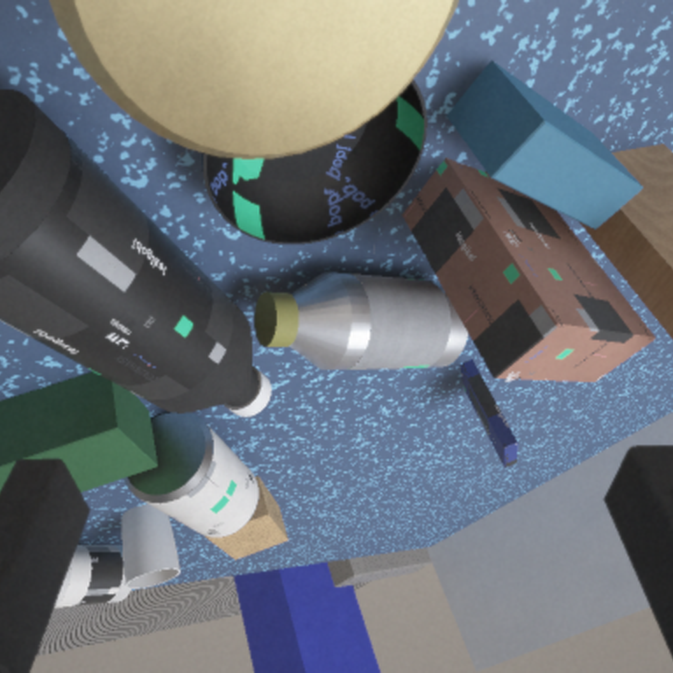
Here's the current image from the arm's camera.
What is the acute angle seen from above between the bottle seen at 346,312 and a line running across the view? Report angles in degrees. ~26°
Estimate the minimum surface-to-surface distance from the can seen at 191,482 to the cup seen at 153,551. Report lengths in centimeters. ~5 cm
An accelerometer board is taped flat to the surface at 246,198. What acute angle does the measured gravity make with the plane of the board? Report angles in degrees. ~32°
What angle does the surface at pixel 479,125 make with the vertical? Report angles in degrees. ~0°
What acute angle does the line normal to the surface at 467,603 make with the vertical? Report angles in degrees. ~90°
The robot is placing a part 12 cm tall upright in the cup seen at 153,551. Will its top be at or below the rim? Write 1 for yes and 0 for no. 0
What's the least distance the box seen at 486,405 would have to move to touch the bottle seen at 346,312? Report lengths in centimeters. ~12 cm
